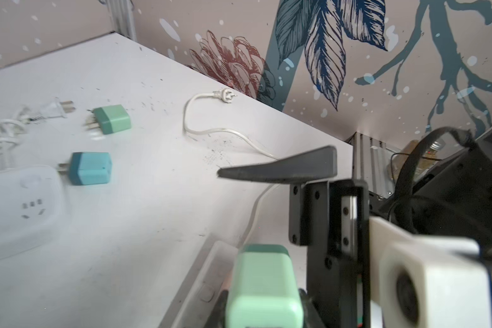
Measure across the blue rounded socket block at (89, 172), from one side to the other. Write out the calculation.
True size: about 4.4 cm
Edge pixels: (89, 152), (89, 184)
Size in the image = 184 - 152 = 32 px
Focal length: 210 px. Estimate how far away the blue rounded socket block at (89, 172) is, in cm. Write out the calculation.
Distance from the camera = focal length * true size / size in the image = 210 * 4.4 / 32 = 28.9 cm
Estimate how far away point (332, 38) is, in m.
0.474
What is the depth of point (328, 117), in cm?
60.8
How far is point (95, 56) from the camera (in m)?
0.493
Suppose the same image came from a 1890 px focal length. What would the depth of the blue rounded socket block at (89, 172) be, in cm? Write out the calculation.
Distance from the camera = focal length * true size / size in the image = 1890 * 4.4 / 32 = 259.9 cm
